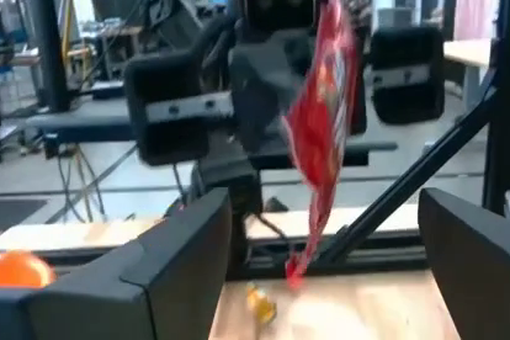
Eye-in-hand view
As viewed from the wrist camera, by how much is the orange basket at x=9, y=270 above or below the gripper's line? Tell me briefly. 18 cm down relative to the gripper axis.
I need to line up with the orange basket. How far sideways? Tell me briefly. Best guess: 27 cm left.
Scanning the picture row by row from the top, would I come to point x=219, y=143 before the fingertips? Yes.
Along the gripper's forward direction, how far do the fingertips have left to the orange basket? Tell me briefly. That'd be 20 cm.
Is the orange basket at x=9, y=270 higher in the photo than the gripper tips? No.
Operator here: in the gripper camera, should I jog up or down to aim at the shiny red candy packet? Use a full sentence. Head up to aim at the shiny red candy packet.
